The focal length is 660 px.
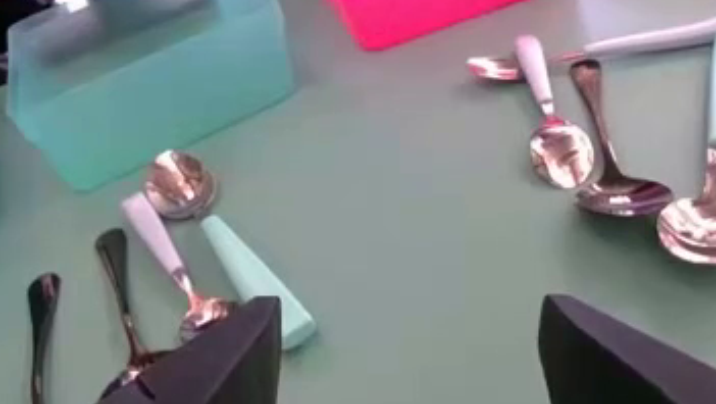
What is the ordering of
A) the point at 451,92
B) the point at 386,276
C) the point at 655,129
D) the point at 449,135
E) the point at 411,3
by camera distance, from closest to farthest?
the point at 386,276
the point at 655,129
the point at 449,135
the point at 451,92
the point at 411,3

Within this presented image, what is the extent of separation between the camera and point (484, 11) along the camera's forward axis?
1.626ft

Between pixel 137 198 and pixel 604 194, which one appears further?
pixel 137 198

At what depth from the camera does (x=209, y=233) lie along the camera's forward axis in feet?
1.124

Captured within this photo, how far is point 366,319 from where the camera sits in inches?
10.78

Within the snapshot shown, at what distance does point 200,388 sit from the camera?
0.234 feet

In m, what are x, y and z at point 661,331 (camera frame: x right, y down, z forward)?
(0.105, 0.045, 0.228)

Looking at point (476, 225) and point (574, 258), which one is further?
point (476, 225)

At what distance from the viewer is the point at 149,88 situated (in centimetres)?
42.3

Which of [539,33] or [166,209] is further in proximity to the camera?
[539,33]

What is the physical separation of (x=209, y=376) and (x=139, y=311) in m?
0.263

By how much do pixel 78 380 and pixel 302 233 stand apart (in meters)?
0.123

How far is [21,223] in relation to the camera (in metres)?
0.427

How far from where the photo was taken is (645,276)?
9.88 inches

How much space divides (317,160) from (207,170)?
2.98 inches

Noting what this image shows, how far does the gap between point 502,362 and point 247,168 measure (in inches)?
8.64

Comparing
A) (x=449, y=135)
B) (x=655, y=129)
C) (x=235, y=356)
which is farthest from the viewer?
(x=449, y=135)

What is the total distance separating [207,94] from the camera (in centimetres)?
44.3

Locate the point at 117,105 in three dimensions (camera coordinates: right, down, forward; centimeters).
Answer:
(-15.1, -6.1, 42.0)

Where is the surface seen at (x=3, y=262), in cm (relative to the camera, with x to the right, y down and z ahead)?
(-21.1, 3.6, 39.5)

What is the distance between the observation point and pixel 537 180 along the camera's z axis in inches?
12.50

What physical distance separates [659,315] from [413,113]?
209 mm

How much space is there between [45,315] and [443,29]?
32.9cm
